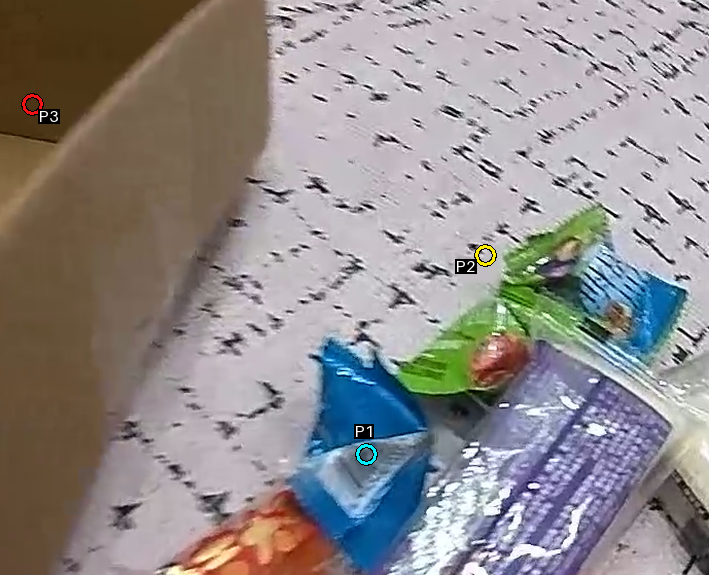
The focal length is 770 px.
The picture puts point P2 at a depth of 274 mm.
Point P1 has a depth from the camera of 184 mm.
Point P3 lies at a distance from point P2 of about 187 mm.
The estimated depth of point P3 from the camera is 281 mm.
